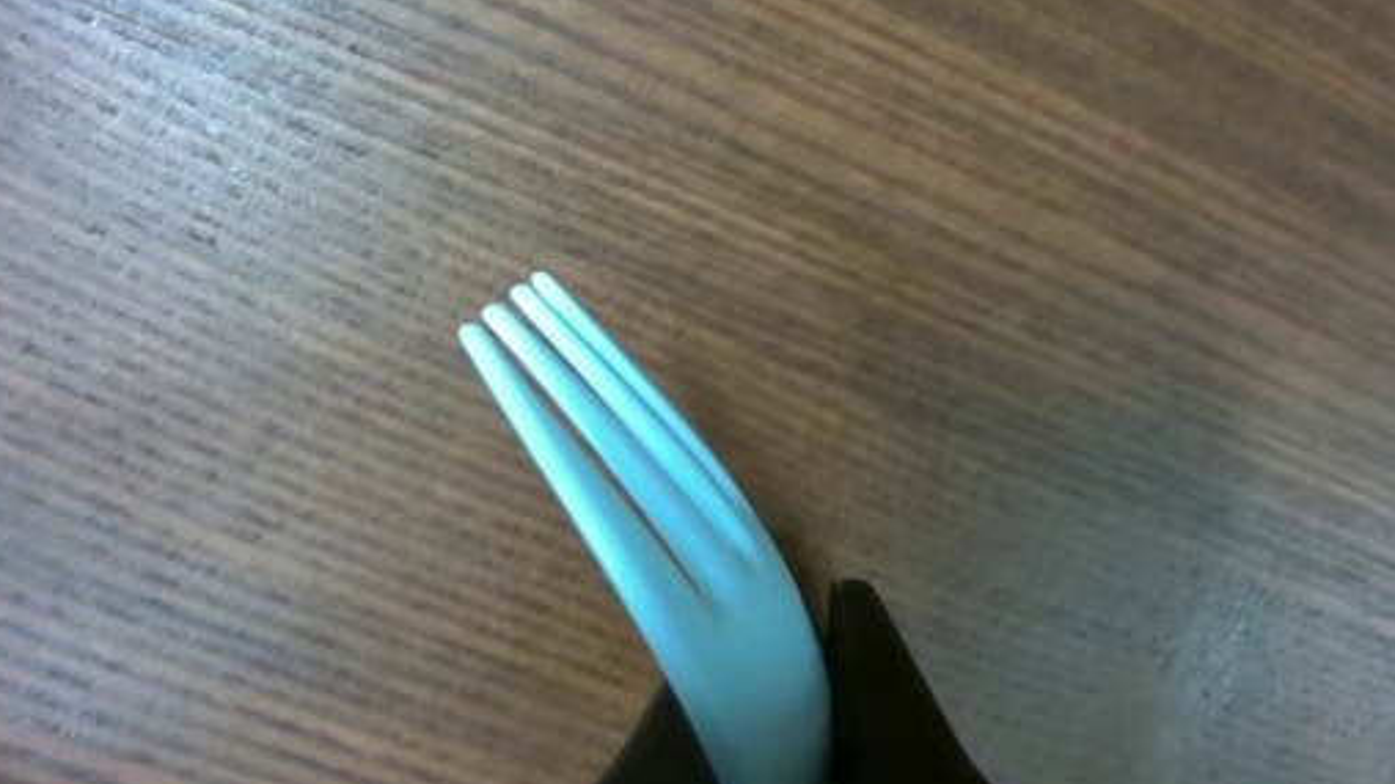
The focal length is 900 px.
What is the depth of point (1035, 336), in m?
0.108
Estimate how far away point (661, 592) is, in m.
0.090
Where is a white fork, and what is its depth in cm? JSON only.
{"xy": [680, 546], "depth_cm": 9.3}
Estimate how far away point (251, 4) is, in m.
0.089
